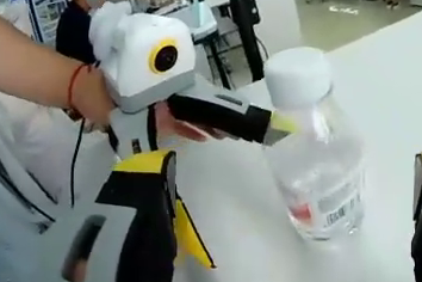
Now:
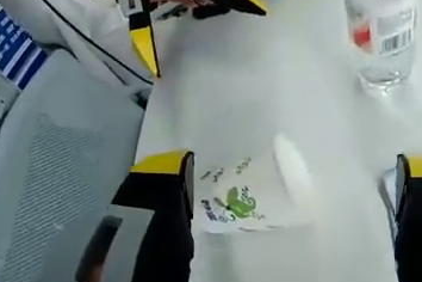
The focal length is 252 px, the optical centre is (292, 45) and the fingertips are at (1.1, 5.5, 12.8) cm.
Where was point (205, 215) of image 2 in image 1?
out of view
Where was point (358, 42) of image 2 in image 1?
[296, 216]
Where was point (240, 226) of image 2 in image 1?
out of view
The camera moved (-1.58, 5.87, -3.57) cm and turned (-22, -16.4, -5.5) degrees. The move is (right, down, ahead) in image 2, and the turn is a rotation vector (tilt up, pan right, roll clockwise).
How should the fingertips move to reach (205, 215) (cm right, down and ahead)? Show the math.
In image 1: out of view, so can't triangulate
Depth ≈ 13.9 cm
Right of the camera ≈ -6.1 cm
Down from the camera ≈ 11.9 cm
Offset = (right, down, depth) - fingertips = (-6.1, 11.9, 13.9) - (1.1, 5.5, 12.8) = (-7.2, 6.4, 1.1) cm
Would the fingertips close on that exact spot? no
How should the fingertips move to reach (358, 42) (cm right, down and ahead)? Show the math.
In image 1: (296, 216)
Lens distortion: too large to triangulate
Depth ≈ 20.7 cm
Right of the camera = (x - centre x) · depth / focal length = (358 - 292) · 20.7 / 252 = 5.4 cm
Down from the camera = (y - centre y) · depth / focal length = (42 - 45) · 20.7 / 252 = -0.2 cm
Offset = (right, down, depth) - fingertips = (5.4, -0.2, 20.7) - (1.1, 5.5, 12.8) = (4.3, -5.7, 7.9) cm
Would the fingertips close on that exact spot? no
